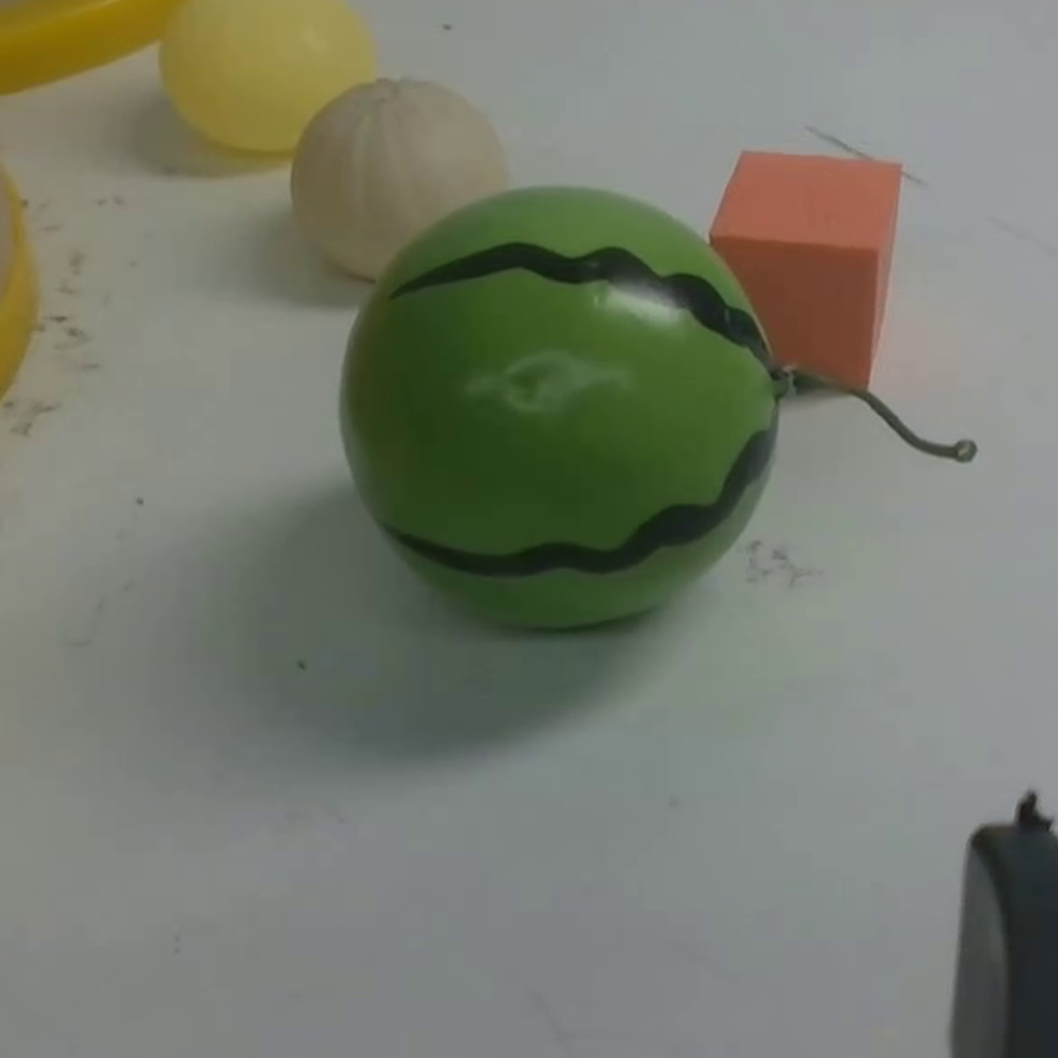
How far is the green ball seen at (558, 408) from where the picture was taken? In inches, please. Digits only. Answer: 9.8
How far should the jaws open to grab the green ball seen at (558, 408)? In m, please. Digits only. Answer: 0.069
